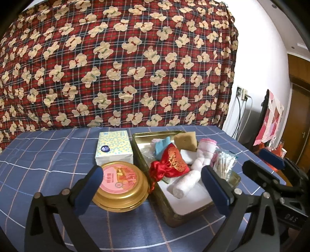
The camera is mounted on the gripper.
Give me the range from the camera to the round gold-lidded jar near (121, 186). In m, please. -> roughly 0.184 metres
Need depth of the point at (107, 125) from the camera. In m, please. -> roughly 0.512 metres
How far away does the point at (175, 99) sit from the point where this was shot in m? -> roughly 0.551 metres
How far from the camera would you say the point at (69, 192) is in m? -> roughly 0.061 metres
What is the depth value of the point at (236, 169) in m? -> roughly 0.319 metres
